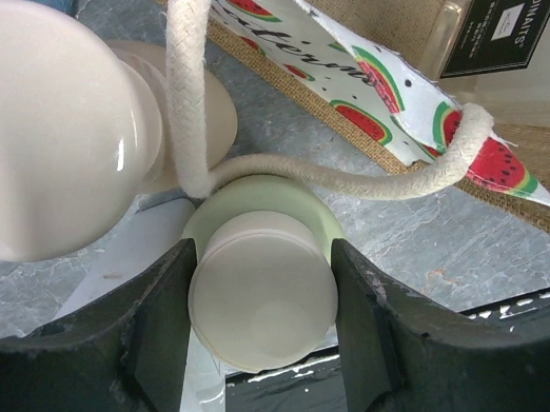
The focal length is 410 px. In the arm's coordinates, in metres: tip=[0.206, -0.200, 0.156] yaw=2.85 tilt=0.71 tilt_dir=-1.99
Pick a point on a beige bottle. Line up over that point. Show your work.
Beige bottle: at (260, 291)
Going straight down, the gripper lands at: (263, 248)
Offset right in the picture: about -0.004 m
Offset up in the picture: about -0.005 m
Picture right, in the arm's axes = (cos(yaw), sin(yaw)) = (cos(2.85), sin(2.85)) = (-0.958, 0.287)
Picture up, in the arm's axes = (-sin(yaw), cos(yaw)) = (-0.287, -0.958)
Move = offset right * picture right + offset up * picture up = -0.004 * (-0.958, 0.287) + (-0.005) * (-0.287, -0.958) = (0.005, 0.004) m
Goal = tip + move = (0.206, -0.200) + (0.005, 0.004) = (0.211, -0.196) m
Length of the move = sqrt(0.005^2 + 0.004^2) = 0.006 m
Lined up before the move (within 0.02 m)? 0.006 < 0.02, so yes
